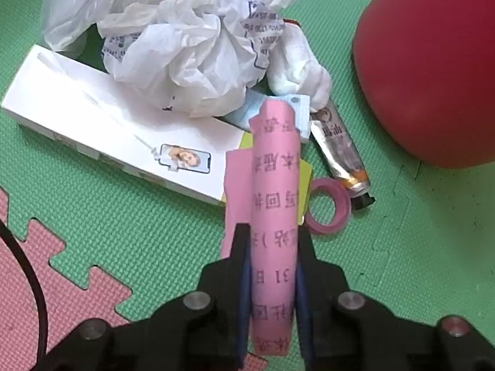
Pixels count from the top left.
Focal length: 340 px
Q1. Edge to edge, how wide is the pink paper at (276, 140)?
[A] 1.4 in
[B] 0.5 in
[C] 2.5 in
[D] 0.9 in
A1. [B] 0.5 in

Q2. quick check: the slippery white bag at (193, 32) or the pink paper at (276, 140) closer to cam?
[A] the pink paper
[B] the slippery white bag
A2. [A] the pink paper

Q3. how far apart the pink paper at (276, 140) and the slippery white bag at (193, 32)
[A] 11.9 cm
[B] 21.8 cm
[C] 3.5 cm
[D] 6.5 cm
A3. [A] 11.9 cm

